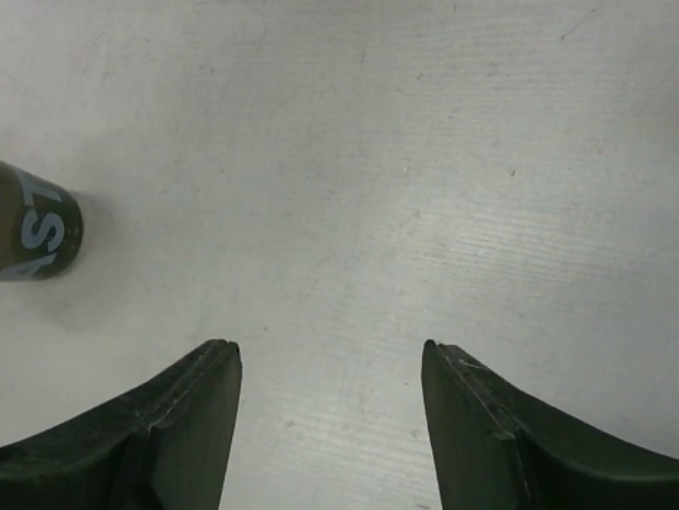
Q: How far off is pixel (168, 459) from whoever took this picture?
A: 92 millimetres.
Q: Let me know the depth of pixel (89, 65).
A: 396 millimetres.
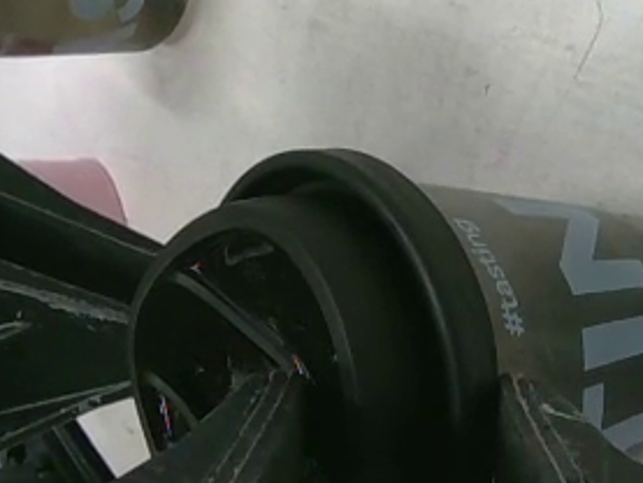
Q: How far off is pixel (284, 370) from whoever took this picture?
A: 148 millimetres.
Q: Let me know the depth of pixel (465, 217).
A: 162 millimetres.
